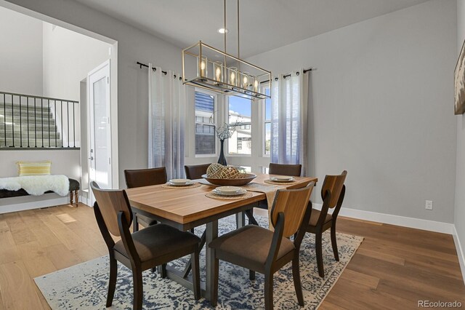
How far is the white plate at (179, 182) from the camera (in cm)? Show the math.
Edge pixels: (168, 182), (190, 182)
Physical size ~ 19.9 cm
Size in pixels = 190 - 168 = 22 px
Focal length ~ 240 px
Depth = focal length * physical size / size in pixels = 240 * 19.9 / 22 = 217.1 cm
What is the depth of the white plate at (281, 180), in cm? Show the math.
Edge pixels: (270, 179), (293, 179)
Physical size ~ 23.5 cm
Size in pixels = 293 - 270 = 23 px
Depth = focal length * physical size / size in pixels = 240 * 23.5 / 23 = 245.2 cm
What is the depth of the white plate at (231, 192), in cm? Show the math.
Edge pixels: (212, 192), (246, 192)
Physical size ~ 24.1 cm
Size in pixels = 246 - 212 = 34 px
Depth = focal length * physical size / size in pixels = 240 * 24.1 / 34 = 170.1 cm
